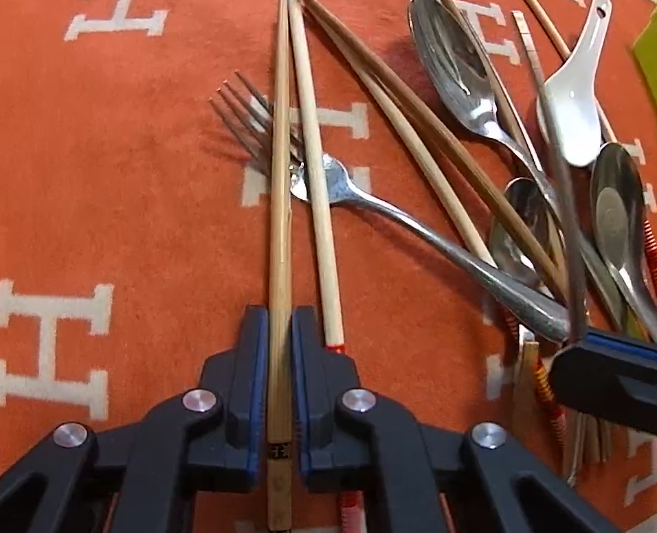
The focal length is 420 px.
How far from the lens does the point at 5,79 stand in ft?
0.42

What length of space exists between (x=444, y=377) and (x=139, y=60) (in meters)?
0.17

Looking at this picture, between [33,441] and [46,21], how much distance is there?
17.8 centimetres

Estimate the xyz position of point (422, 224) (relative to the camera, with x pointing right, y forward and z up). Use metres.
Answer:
(0.033, 0.144, 0.014)

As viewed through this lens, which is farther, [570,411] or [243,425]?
[570,411]

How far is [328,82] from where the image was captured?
0.512ft

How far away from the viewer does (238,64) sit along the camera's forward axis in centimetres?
15.0

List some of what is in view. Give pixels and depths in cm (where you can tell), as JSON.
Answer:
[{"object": "metal chopstick", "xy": [554, 156]}, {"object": "pale bamboo chopstick", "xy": [280, 156], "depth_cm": 14.1}, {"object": "orange cloth", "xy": [52, 156], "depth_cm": 12.8}]

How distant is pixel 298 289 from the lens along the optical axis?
0.14 meters

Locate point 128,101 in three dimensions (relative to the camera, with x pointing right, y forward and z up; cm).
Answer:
(-7.5, 13.8, 6.1)

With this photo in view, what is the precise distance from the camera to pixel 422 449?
0.07 metres

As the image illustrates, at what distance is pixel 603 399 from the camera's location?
0.09m

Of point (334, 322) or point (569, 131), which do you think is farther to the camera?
point (569, 131)

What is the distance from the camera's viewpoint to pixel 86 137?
5.22 inches

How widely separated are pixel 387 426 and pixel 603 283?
0.14 m

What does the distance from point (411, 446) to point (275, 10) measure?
6.78 inches

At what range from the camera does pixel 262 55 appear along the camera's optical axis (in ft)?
0.50

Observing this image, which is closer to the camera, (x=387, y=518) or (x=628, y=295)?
(x=387, y=518)
